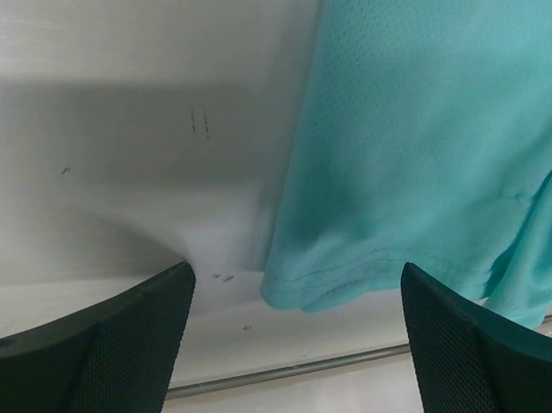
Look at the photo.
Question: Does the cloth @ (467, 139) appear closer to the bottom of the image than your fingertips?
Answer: No.

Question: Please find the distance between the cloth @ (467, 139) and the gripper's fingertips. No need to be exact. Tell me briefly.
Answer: The Euclidean distance from the gripper fingertips to the cloth @ (467, 139) is 8 centimeters.

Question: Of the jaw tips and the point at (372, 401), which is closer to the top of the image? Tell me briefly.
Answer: The jaw tips are nearer the top of the image than the point at (372, 401).

